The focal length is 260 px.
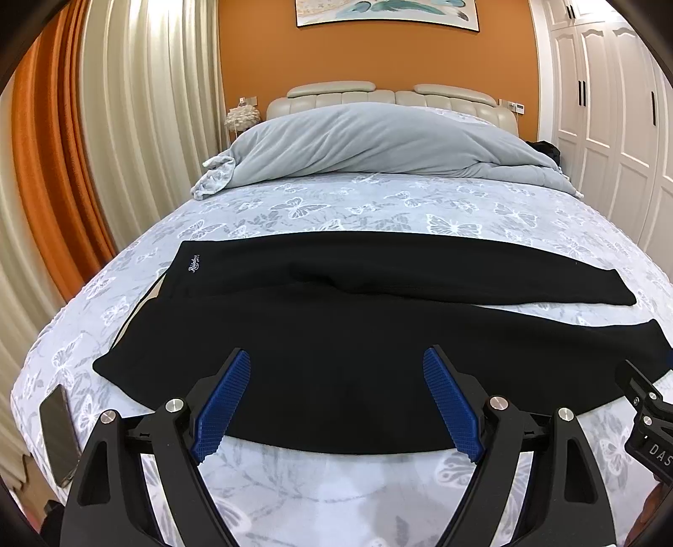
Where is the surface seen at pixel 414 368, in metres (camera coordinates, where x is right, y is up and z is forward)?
(0.075, -0.085, 0.241)

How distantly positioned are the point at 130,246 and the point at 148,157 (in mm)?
1027

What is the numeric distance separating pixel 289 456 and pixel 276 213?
556mm

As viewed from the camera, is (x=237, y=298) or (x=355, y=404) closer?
(x=355, y=404)

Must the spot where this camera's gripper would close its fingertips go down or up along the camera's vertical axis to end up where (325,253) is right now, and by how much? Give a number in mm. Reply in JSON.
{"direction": "up", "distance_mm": 79}

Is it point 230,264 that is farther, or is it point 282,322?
point 230,264

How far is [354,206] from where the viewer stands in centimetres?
62.5

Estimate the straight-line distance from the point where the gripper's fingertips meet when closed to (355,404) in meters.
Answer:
0.116

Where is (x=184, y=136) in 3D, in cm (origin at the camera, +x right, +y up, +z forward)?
(-108.3, 103.1, 139.3)

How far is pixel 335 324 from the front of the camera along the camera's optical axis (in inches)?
11.48

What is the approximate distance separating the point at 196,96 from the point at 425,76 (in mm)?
1703

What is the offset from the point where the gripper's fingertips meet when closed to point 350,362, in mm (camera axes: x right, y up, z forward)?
(13, -45, 123)

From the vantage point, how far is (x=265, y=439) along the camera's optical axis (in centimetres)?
19.4

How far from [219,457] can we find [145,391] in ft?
0.407

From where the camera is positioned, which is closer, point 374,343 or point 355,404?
point 355,404

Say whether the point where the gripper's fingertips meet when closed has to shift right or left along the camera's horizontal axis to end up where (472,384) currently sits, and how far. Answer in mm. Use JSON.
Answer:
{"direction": "right", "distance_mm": 49}

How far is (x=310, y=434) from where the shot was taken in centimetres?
19.7

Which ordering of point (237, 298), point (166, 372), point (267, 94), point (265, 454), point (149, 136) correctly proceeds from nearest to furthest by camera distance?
point (265, 454) → point (166, 372) → point (237, 298) → point (149, 136) → point (267, 94)

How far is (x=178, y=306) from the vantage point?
324 millimetres

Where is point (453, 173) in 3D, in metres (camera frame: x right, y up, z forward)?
(0.434, 0.412, 0.856)

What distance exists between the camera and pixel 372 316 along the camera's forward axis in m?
0.297

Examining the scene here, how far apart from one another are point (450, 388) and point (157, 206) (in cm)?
175.7

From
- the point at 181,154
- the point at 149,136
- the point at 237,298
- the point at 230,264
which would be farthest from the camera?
the point at 181,154

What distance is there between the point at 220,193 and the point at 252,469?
2.957 feet

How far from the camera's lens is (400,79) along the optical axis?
1443 mm

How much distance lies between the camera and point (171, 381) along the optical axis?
0.233 m

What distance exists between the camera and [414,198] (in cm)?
65.9
